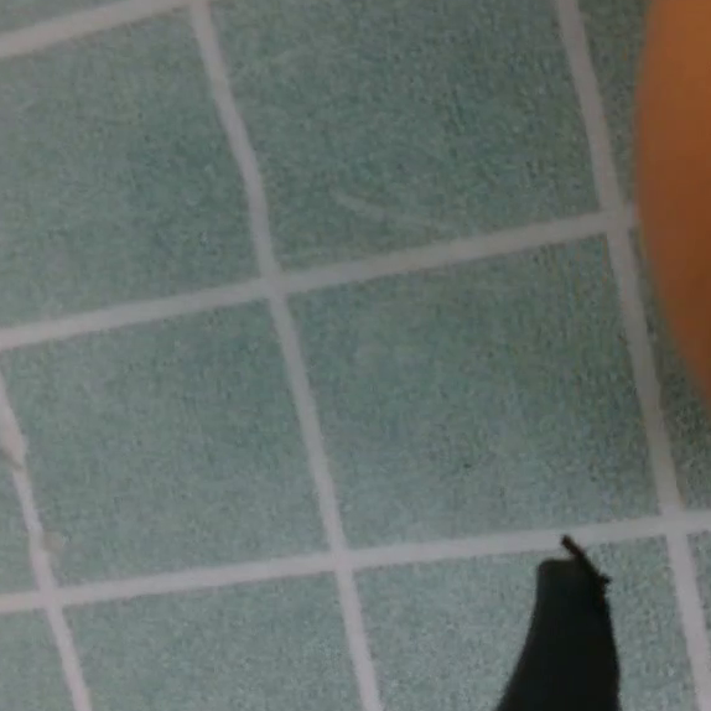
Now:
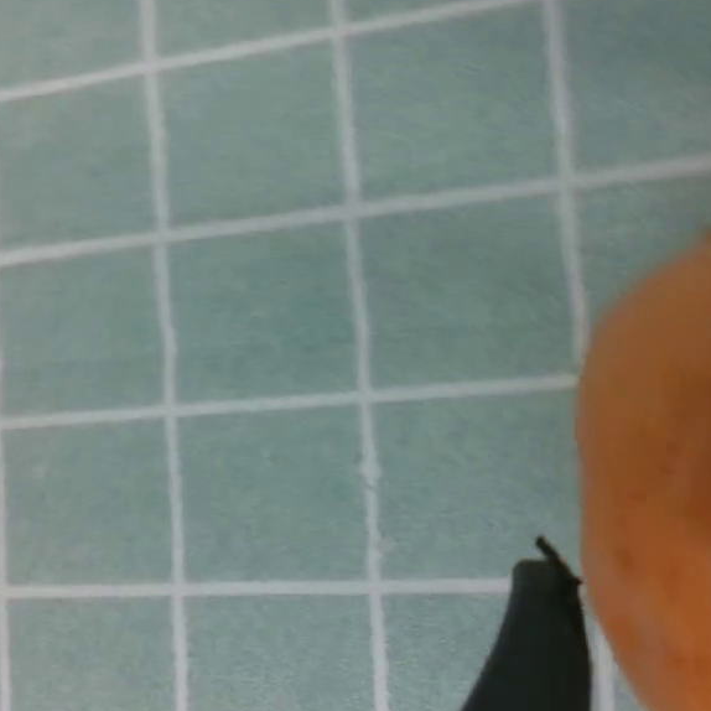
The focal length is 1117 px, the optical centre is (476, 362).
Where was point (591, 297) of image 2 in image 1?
[263, 162]
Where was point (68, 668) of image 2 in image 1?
out of view
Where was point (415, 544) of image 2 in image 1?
[91, 536]
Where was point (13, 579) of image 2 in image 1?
out of view
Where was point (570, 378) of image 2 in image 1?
[254, 283]
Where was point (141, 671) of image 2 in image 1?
out of view
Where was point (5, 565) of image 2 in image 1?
out of view
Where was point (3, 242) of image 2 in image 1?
out of view
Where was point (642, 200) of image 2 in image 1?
[309, 2]
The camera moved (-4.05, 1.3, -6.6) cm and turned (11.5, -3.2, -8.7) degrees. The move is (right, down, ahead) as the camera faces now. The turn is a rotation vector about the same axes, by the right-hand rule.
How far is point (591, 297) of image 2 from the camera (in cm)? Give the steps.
Same point in image 1: (263, 162)
Lens distortion: small
With the camera's turn undone = (263, 162) rotated by (-11.5, 3.2, 8.7) degrees = (345, 364)
Disparity in x = 345 - 591 = -246 px
Pixels from centre = 345 - 476 = -131 px
Depth = (focal length * move right - pixels from centre * move ahead) / disparity = (1117 * (-4.05) - (-131) * (-6.6)) / (-246) = (-4523.85 - 864.6) / (-246) = -5388.45 / (-246) = 21.9 cm
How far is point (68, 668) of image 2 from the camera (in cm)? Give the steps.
Same point in image 1: out of view, so can't triangulate
Estimated depth ≈ 24.7 cm
